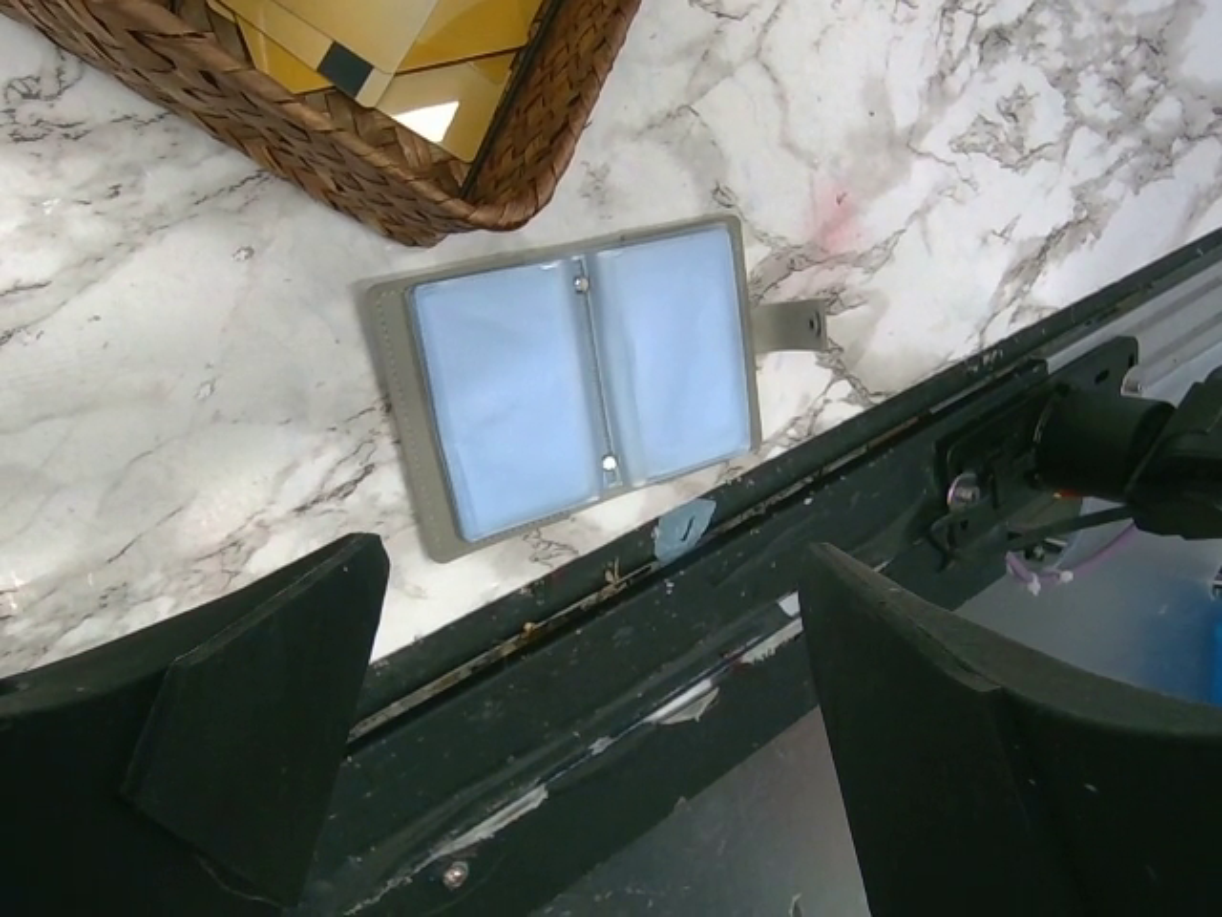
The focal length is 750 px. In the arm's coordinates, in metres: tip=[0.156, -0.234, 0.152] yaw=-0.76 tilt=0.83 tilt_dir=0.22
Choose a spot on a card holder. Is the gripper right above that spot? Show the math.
Card holder: at (569, 377)
Going straight down, the gripper lands at: (395, 447)
Gap right in the picture ≈ 0.064 m
Gap up in the picture ≈ 0.022 m
Picture right, in the arm's axes = (cos(yaw), sin(yaw)) = (cos(-0.76), sin(-0.76)) = (0.725, -0.689)
Picture up, in the arm's axes = (-sin(yaw), cos(yaw)) = (0.689, 0.725)
Move = gap right × picture right + gap up × picture up = 0.064 × (0.725, -0.689) + 0.022 × (0.689, 0.725) = (0.062, -0.028) m
Target = tip + move = (0.156, -0.234) + (0.062, -0.028) = (0.218, -0.262) m
Distance to move = √(0.062² + (-0.028)²) = 0.068 m
Lined up (within 0.02 m)? 0.068 ≥ 0.02, so no
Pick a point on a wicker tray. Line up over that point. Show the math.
Wicker tray: at (363, 163)
Going straight down, the gripper lands at: (395, 447)
Gap right in the picture ≈ -0.023 m
Gap up in the picture ≈ 0.082 m
Picture right, in the arm's axes = (cos(yaw), sin(yaw)) = (cos(-0.76), sin(-0.76)) = (0.725, -0.689)
Picture up, in the arm's axes = (-sin(yaw), cos(yaw)) = (0.689, 0.725)
Move = gap right × picture right + gap up × picture up = -0.023 × (0.725, -0.689) + 0.082 × (0.689, 0.725) = (0.040, 0.075) m
Target = tip + move = (0.156, -0.234) + (0.040, 0.075) = (0.196, -0.159) m
Distance to move = √(0.040² + 0.075²) = 0.085 m
Lined up before the move (within 0.02 m)? 0.085 ≥ 0.02, so no
